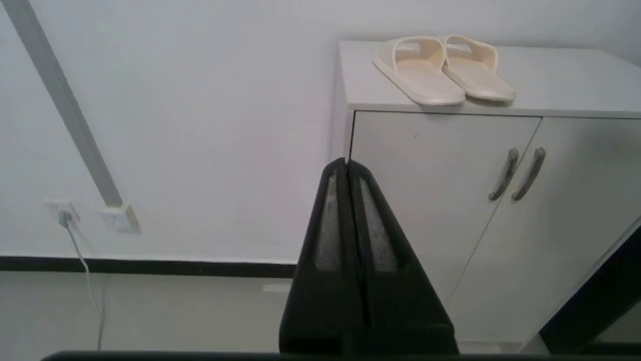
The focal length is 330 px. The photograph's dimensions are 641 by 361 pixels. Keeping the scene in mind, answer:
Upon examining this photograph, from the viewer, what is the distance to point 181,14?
518 mm

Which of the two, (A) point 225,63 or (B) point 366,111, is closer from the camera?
(B) point 366,111

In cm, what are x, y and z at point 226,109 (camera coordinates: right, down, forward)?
(-17.4, -14.4, 61.8)

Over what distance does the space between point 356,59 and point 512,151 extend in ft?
0.79

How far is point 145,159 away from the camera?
680 mm

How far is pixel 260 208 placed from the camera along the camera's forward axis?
2.527ft

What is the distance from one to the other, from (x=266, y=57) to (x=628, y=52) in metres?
0.67

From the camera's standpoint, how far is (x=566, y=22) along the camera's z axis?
552 mm

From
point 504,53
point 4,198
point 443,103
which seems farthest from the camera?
point 4,198

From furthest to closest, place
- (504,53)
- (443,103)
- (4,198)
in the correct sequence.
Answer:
(4,198)
(504,53)
(443,103)

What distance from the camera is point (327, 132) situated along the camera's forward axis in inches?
25.43

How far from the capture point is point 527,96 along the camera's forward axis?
0.39 m

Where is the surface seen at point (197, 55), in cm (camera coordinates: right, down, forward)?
(-20.8, -22.4, 55.7)

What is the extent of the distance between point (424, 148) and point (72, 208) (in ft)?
2.65

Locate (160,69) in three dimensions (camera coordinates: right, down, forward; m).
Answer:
(-0.278, -0.204, 0.568)

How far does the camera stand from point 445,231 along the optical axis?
48.5 centimetres

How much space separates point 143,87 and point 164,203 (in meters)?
0.28

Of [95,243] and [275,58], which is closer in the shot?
[275,58]

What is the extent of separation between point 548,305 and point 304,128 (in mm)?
595

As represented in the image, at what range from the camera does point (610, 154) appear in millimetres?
407

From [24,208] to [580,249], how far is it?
1155 millimetres

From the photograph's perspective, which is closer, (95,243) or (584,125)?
(584,125)

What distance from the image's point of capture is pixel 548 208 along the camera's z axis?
460 millimetres
